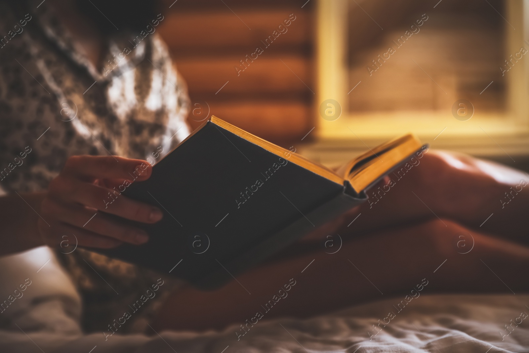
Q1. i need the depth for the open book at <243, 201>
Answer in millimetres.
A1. ~380 millimetres.

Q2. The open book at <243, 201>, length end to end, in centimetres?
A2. ~27.0 centimetres.

